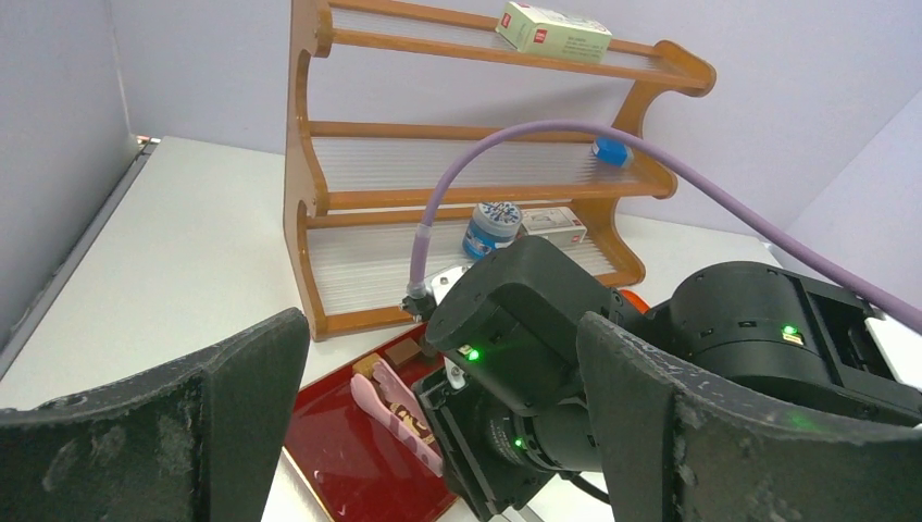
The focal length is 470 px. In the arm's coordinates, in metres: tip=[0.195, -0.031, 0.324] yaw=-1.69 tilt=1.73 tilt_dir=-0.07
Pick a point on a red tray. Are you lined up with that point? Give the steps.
Red tray: pixel (373, 484)
Spot straight below the gripper: below the picture
Offset right in the picture ≈ 0.022 m
Offset up in the picture ≈ 0.080 m
Picture right, in the arm's axes = (cos(yaw), sin(yaw)) = (cos(-1.69), sin(-1.69)) = (-0.119, -0.993)
Picture up, in the arm's axes = (-sin(yaw), cos(yaw)) = (0.993, -0.119)
Move = offset right × picture right + offset up × picture up = 0.022 × (-0.119, -0.993) + 0.080 × (0.993, -0.119) = (0.077, -0.031) m
Target = tip + move = (0.195, -0.031) + (0.077, -0.031) = (0.272, -0.062) m
Length of the move = √(0.077² + (-0.031)²) = 0.083 m
Lined up (within 0.02 m)? 0.083 ≥ 0.02, so no
